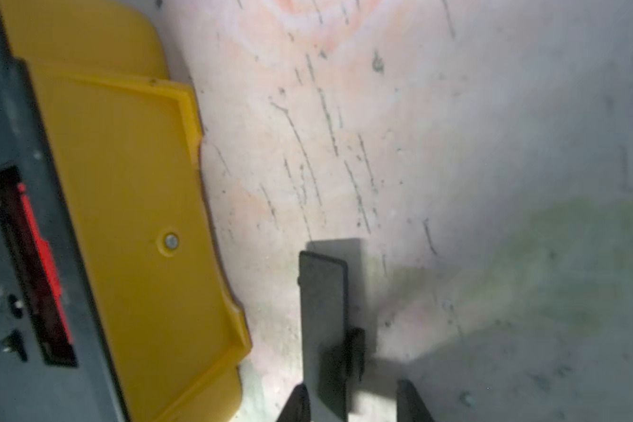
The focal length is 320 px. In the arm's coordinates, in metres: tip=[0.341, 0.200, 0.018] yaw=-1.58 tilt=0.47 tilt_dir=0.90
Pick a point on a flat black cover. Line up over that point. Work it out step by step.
Flat black cover: pixel (325, 314)
Going straight down, the gripper lands at: (348, 393)
Offset right in the picture ≈ -0.007 m
Offset up in the picture ≈ 0.022 m
Picture right, in the arm's axes = (cos(yaw), sin(yaw)) = (cos(-1.58), sin(-1.58)) = (-0.009, -1.000)
Picture up, in the arm's axes = (-sin(yaw), cos(yaw)) = (1.000, -0.009)
Move = offset right · picture right + offset up · picture up = -0.007 · (-0.009, -1.000) + 0.022 · (1.000, -0.009) = (0.022, 0.007) m
New position = tip + move = (0.341, 0.200) + (0.022, 0.007) = (0.363, 0.207) m
Length of the move = √(0.022² + 0.007²) = 0.023 m
Lined up before the move (within 0.02 m)? 0.023 ≥ 0.02, so no
